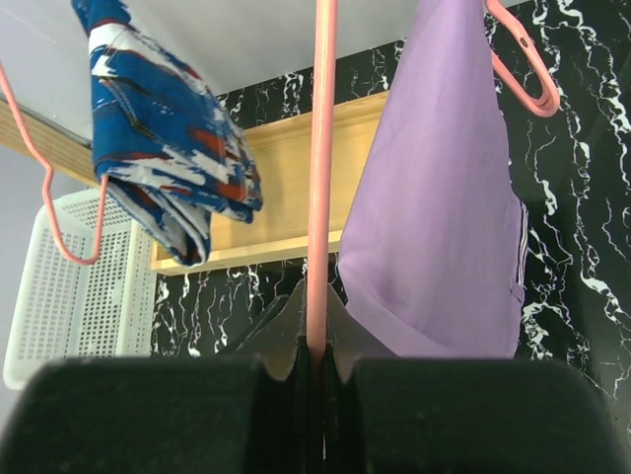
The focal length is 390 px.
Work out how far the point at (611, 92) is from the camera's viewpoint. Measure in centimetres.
The camera is 53.9 cm from the point at (611, 92).
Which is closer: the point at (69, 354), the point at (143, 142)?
The point at (143, 142) is nearer.
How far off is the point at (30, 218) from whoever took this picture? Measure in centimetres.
About 83.2 cm from the camera.
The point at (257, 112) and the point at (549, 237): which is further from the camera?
The farther one is the point at (257, 112).
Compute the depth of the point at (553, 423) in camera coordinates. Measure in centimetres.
The depth is 3.0 cm.
